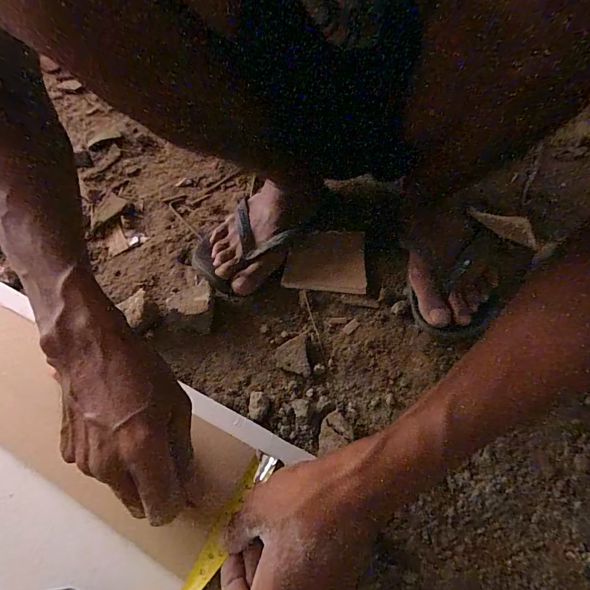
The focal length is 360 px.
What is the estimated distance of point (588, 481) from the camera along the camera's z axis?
0.313m

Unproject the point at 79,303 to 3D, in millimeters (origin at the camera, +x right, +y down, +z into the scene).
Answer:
(-150, 6, 252)

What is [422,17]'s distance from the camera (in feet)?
1.384

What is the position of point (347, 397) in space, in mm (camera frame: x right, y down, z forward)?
(55, 107, 380)

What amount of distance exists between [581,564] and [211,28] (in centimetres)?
65.4

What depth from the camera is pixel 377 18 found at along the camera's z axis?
17.12 inches

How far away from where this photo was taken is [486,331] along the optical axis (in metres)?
0.377

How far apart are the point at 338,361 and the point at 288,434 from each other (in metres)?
0.096

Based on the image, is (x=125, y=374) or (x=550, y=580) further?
(x=550, y=580)

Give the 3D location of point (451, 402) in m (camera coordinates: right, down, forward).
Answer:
(0.155, 0.106, 0.359)

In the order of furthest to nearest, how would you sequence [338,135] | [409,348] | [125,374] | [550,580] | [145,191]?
[145,191], [338,135], [409,348], [550,580], [125,374]

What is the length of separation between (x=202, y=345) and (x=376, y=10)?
444 millimetres

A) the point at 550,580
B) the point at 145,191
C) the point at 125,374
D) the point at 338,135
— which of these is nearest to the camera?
the point at 125,374

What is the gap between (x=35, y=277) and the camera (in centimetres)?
25.9

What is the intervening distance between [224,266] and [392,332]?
213 millimetres

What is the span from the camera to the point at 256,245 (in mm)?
454

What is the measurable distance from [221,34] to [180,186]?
0.228 m

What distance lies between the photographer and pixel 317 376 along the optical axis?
394 millimetres

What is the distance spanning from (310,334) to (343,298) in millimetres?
68

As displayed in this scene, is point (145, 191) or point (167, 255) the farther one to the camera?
point (145, 191)

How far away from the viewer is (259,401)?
1.211 feet

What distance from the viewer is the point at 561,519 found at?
1.010 feet

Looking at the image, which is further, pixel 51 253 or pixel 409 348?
pixel 409 348
